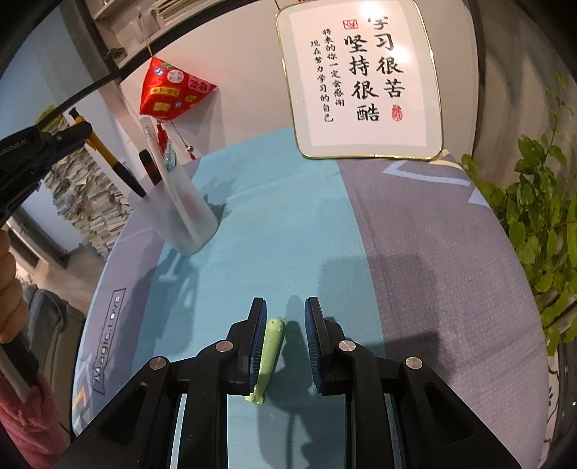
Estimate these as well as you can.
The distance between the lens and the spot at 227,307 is 19 cm.
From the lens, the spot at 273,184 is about 28 cm away.
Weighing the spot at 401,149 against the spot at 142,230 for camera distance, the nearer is the spot at 401,149.
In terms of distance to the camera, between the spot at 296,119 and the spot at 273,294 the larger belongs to the spot at 296,119.
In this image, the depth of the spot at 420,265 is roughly 16 cm.
